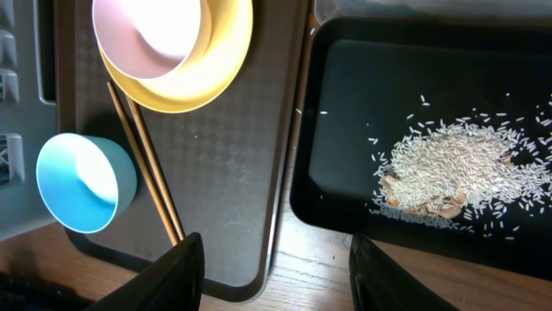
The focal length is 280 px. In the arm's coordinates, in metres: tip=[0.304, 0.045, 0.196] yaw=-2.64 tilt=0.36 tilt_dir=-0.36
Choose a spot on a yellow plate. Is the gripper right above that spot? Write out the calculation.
Yellow plate: pixel (175, 93)
Where the gripper would land: (321, 158)
Gap right in the image ≈ -0.166 m
Gap up in the image ≈ 0.067 m
Image right, in the arm's axes = (cos(yaw), sin(yaw)) = (cos(-2.64), sin(-2.64)) = (-0.877, -0.481)
Image up, in the arm's axes = (-sin(yaw), cos(yaw)) = (0.481, -0.877)
Move = gap right × image right + gap up × image up = -0.166 × (-0.877, -0.481) + 0.067 × (0.481, -0.877) = (0.178, 0.021) m
New position = tip + move = (0.304, 0.045) + (0.178, 0.021) = (0.482, 0.066) m
Length of the move = √(0.178² + 0.021²) = 0.179 m
Lined up (within 0.02 m)? 0.179 ≥ 0.02, so no
